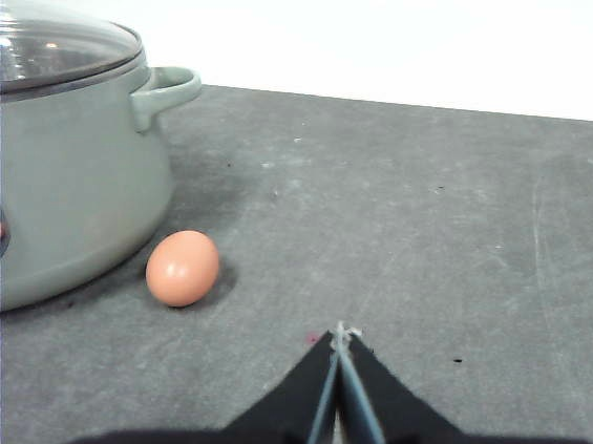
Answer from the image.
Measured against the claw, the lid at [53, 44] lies left.
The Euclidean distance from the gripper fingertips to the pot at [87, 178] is 0.215 m.
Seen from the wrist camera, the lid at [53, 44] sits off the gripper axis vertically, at 0.089 m up.
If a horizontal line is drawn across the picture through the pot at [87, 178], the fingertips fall below it.
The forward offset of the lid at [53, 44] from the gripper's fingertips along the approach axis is 0.294 m.
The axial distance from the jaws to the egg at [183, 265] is 0.155 m.
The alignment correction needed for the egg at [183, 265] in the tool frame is 0.099 m left and 0.042 m down.
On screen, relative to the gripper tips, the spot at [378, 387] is lower.
